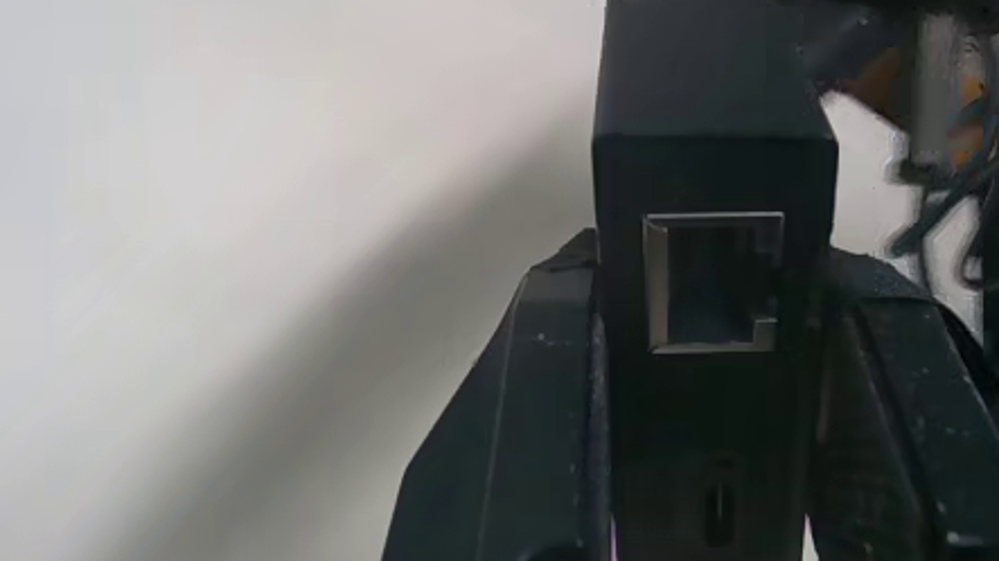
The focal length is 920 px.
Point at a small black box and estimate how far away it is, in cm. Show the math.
Pixel: (715, 152)
Edges: (603, 291), (817, 291)
Apparent size = 817 − 603 = 214 px
True size ≈ 1.8 cm
Distance = focal length × true size / apparent size = 920 × 1.8 / 214 = 7.7 cm
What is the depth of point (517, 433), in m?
0.07
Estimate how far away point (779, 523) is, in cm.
8.6
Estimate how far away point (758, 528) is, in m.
0.09
